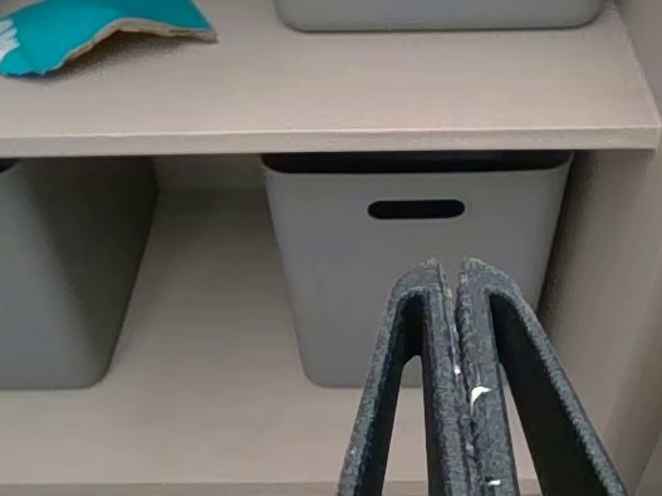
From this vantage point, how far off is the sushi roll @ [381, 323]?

This photo doesn't show any sushi roll.

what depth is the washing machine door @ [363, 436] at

I'd need a view that shows the washing machine door, and this one doesn't.

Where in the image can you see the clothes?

I don't see the clothes anywhere in the frame.

